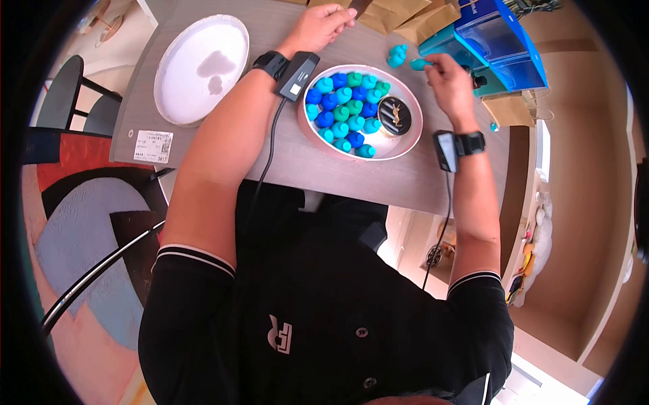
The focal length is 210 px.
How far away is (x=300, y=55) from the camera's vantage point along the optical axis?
205 millimetres

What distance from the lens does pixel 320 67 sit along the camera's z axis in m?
0.289

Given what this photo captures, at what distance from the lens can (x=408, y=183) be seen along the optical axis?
392mm

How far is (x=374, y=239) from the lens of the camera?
0.515m

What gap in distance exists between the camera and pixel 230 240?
213mm

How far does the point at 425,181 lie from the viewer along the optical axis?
0.410m

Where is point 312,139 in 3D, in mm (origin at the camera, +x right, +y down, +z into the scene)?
(-35, -112, 316)

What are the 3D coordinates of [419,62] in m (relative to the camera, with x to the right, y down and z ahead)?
(0.155, -0.273, 0.288)

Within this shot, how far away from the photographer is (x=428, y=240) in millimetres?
1094

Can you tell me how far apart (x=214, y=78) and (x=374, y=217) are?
46.2 centimetres

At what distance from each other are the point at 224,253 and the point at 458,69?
41.0 centimetres

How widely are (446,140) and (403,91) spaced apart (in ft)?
0.380

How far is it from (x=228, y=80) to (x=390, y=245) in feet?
3.881

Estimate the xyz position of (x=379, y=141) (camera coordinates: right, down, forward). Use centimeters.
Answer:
(8.1, -12.5, 36.0)

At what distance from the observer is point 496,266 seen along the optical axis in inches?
10.00

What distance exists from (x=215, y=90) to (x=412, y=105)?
329 millimetres

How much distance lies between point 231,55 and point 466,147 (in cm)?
41.1

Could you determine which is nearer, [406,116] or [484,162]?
[484,162]

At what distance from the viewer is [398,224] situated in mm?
1209
